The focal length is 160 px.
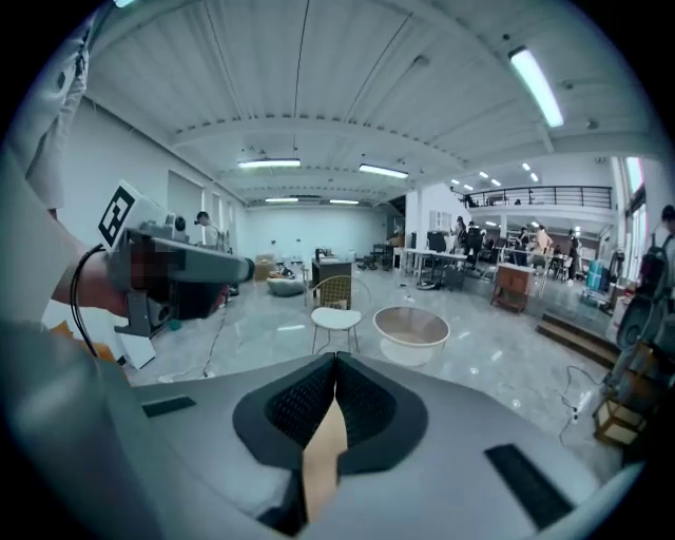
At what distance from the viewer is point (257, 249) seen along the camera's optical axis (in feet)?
17.825

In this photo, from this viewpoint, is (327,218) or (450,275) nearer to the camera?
(450,275)

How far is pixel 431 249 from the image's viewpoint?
3998 mm

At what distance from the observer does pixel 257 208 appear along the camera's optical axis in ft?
16.866

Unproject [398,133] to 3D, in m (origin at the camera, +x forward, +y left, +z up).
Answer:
(2.083, -1.046, 2.396)

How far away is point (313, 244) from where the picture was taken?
5.573 meters

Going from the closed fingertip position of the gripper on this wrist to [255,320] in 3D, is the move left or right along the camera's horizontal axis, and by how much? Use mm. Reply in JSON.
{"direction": "left", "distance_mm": 1153}

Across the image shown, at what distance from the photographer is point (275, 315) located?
2242 mm

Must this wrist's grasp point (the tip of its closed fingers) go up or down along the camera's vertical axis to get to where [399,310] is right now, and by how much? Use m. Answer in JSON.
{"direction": "down", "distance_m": 0.301}

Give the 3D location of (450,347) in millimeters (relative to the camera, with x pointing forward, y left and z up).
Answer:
(1434, -1255, -811)

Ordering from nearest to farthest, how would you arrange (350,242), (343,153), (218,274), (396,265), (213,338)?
(218,274)
(213,338)
(343,153)
(396,265)
(350,242)

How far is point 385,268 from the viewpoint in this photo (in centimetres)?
539.5

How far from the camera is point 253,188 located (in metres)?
4.487

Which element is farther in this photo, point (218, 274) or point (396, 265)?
point (396, 265)

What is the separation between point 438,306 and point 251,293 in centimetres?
361.5

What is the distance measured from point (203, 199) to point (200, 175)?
1.902 feet

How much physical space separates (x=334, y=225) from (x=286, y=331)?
4.488 m

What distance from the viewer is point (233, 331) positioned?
1761 millimetres

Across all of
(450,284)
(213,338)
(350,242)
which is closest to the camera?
(213,338)

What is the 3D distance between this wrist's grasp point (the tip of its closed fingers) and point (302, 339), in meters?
1.797

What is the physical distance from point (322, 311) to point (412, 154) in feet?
11.846

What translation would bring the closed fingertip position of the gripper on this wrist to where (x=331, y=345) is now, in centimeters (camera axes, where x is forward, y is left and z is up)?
(151.5, 4.7, -71.8)

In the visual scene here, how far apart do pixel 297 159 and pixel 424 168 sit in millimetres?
3038

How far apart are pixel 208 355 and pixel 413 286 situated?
155.26 inches

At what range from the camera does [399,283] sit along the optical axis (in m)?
3.804

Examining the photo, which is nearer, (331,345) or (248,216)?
(331,345)

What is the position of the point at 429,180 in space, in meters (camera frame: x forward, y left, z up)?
(3.616, -2.545, 2.546)
